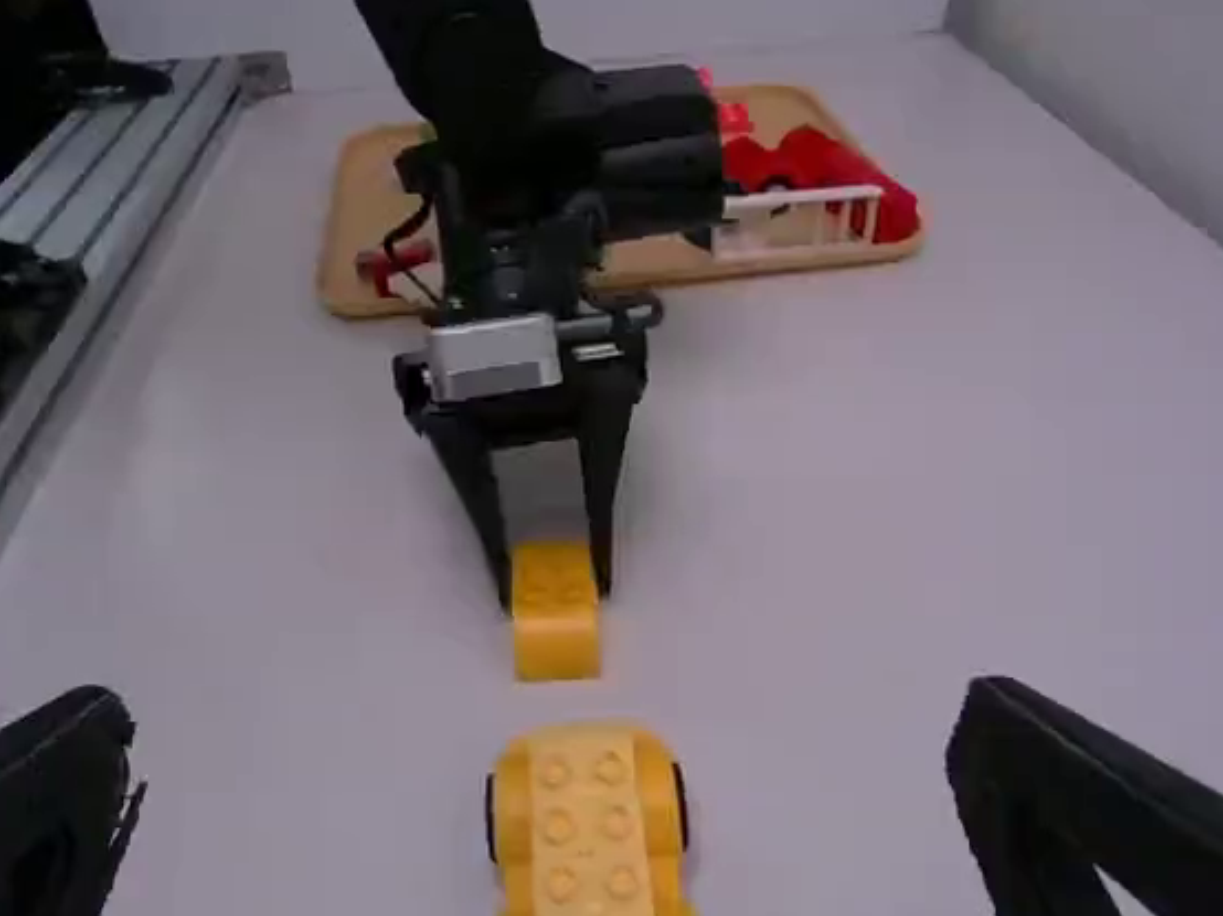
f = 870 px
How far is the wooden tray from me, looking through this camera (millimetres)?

624 millimeters

